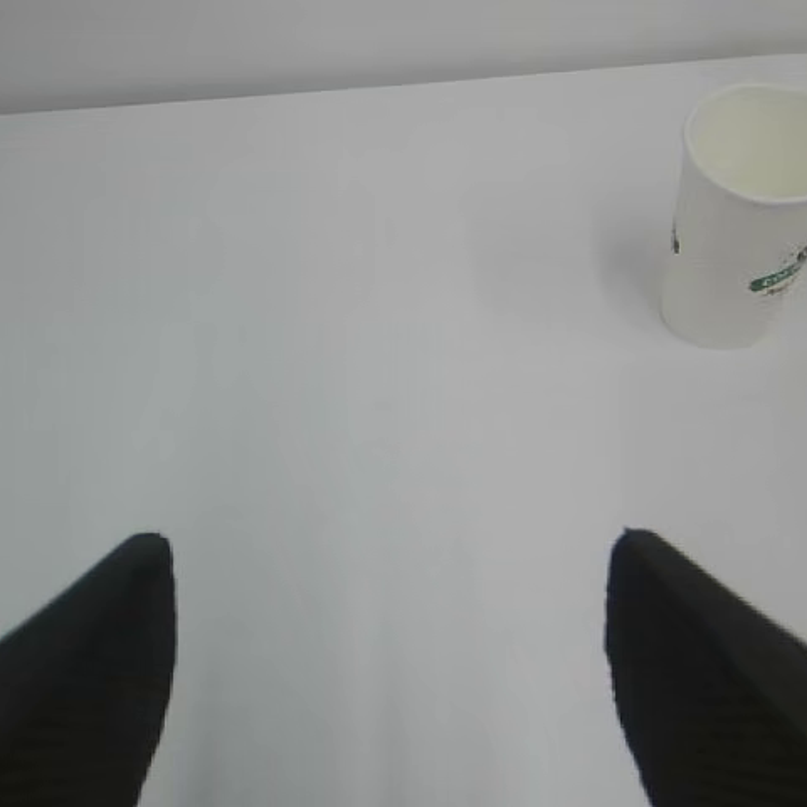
the cup axial distance ahead of gripper:
342 millimetres
sideways and up-down gripper shift to the cup:
198 millimetres right, 30 millimetres up
